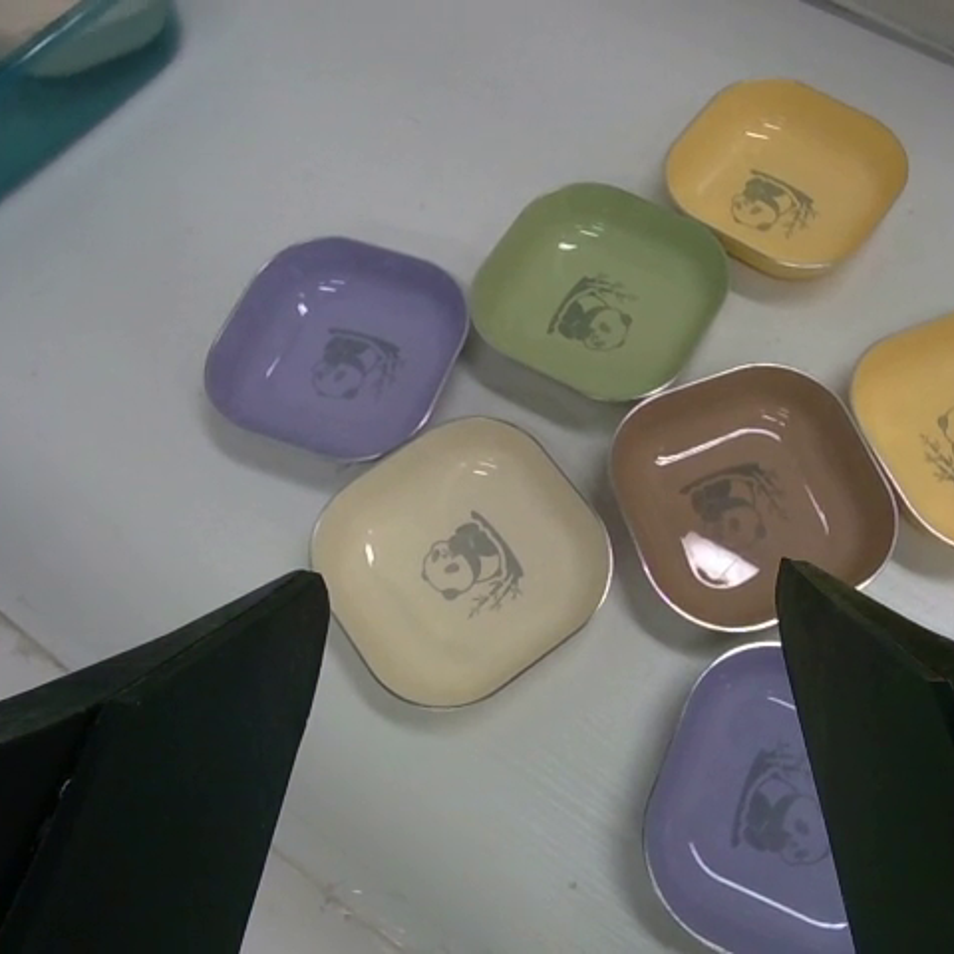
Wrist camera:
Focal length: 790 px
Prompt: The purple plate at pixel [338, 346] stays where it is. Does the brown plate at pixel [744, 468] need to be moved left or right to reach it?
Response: left

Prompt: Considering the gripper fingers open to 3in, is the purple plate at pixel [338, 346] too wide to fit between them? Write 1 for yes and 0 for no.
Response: 1

